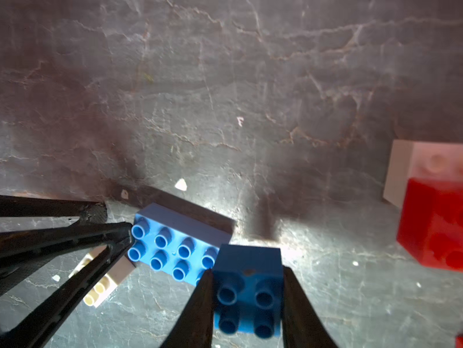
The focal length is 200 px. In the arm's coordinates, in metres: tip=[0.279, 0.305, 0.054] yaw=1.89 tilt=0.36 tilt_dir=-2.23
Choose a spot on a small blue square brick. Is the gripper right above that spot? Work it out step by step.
Small blue square brick: pixel (247, 298)
Going straight down, the gripper lands at: (244, 282)
Gap right in the image ~ 0.004 m
Gap up in the image ~ -0.001 m
Image right, in the arm's axes = (cos(yaw), sin(yaw)) = (cos(1.89), sin(1.89)) = (-0.314, 0.949)
Image up, in the arm's axes = (-sin(yaw), cos(yaw)) = (-0.949, -0.314)
Move = gap right * image right + gap up * image up = 0.004 * (-0.314, 0.949) + (-0.001) * (-0.949, -0.314) = (0.000, 0.004) m
Target = tip + move = (0.279, 0.305) + (0.000, 0.004) = (0.279, 0.309) m
Distance to move = sqrt(0.000**2 + 0.004**2) = 0.004 m
Lined up (within 0.02 m)? 0.004 < 0.02, so yes
